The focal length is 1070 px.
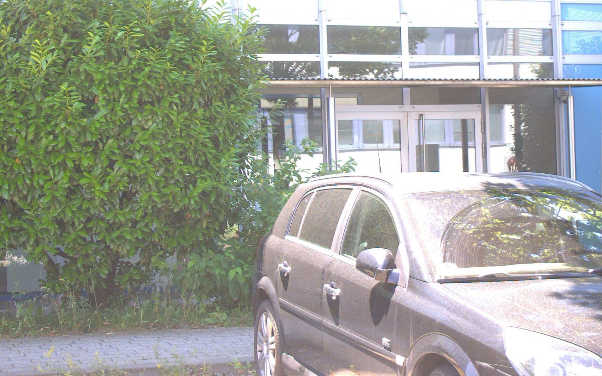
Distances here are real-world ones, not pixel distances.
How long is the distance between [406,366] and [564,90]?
11412mm

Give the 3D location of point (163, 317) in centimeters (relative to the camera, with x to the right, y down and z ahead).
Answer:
(-125, 122, 991)

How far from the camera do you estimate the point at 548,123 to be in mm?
16162

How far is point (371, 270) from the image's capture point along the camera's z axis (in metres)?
5.27

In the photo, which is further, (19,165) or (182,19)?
(182,19)

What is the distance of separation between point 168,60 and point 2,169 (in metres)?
1.79

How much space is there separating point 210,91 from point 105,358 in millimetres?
2930

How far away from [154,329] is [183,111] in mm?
2004

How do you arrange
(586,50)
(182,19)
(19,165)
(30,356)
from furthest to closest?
(586,50) > (182,19) > (19,165) > (30,356)

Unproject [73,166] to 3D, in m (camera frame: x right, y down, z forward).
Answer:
(-1.99, -0.16, 9.46)

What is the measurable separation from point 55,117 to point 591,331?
6.15 metres

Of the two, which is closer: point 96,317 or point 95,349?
point 95,349

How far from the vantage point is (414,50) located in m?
15.0

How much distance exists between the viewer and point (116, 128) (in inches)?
373

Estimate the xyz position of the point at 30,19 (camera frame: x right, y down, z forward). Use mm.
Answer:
(-2433, -1485, 9748)

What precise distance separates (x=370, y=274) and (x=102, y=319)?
5067 mm

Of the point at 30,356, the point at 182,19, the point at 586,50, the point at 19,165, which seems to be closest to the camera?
the point at 30,356

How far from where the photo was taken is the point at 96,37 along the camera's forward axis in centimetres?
970

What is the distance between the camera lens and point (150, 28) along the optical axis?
32.4 ft

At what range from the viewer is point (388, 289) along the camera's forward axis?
5.18 m

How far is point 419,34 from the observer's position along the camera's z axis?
52.0ft

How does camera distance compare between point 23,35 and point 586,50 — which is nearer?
point 23,35

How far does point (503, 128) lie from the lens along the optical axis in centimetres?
1777
